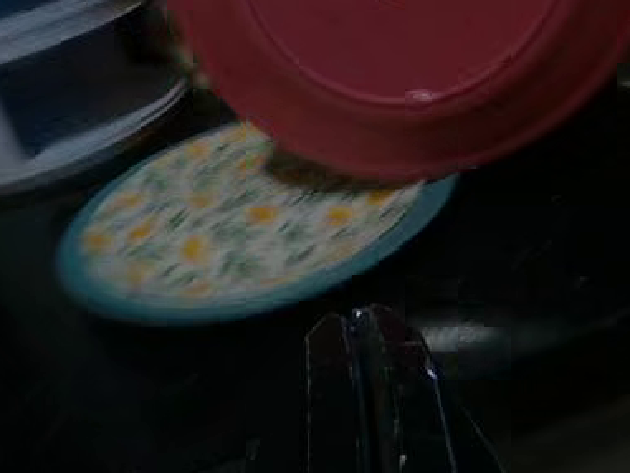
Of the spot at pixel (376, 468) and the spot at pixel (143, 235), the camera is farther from the spot at pixel (143, 235).
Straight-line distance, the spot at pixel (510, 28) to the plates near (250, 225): 6.0 inches.
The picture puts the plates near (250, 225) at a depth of 13.4 inches.
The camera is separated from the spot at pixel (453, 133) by 12.4 inches.
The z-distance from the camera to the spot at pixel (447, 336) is 10.1 inches.
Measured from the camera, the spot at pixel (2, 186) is 18.9 inches away.
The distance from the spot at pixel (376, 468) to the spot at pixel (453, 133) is 10.2 inches.
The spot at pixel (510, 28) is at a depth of 11.4 inches.
